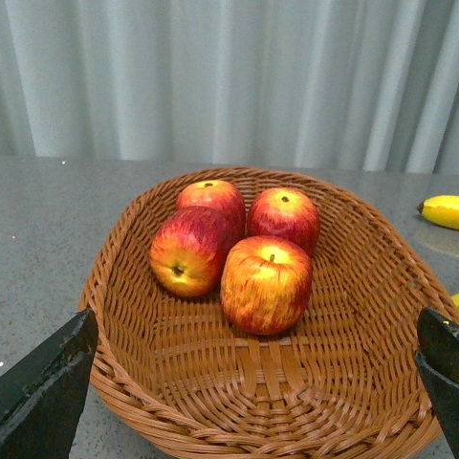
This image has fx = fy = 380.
The banana basket at <330, 387> sits eighteen centimetres from the gripper's fingertips.
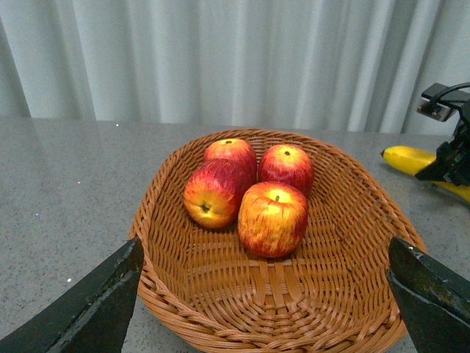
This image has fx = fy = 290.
The banana basket at <322, 298> sits eighteen centimetres from the gripper's fingertips.
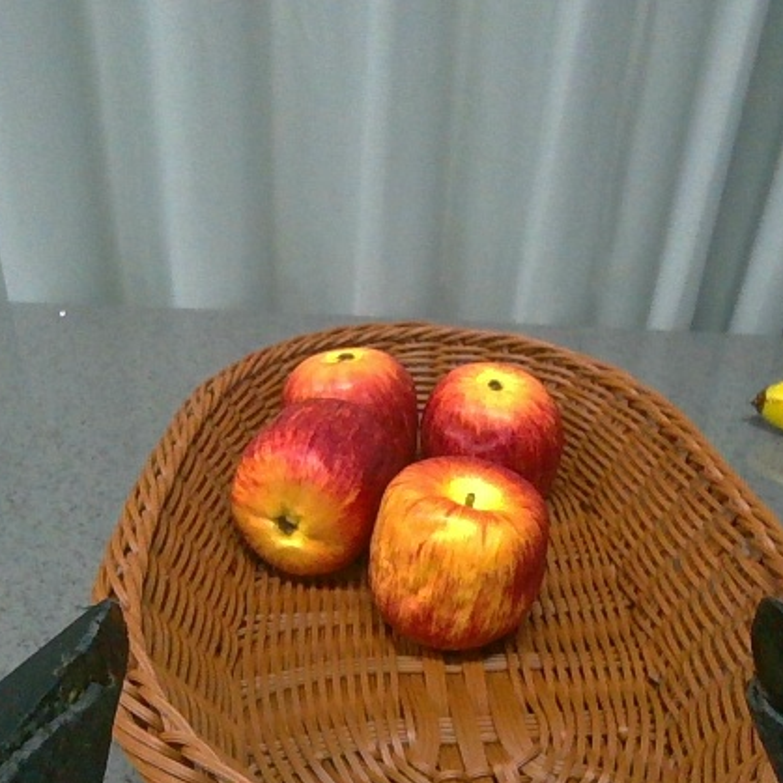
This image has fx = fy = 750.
The banana basket at <582, 754> sits eighteen centimetres from the gripper's fingertips.
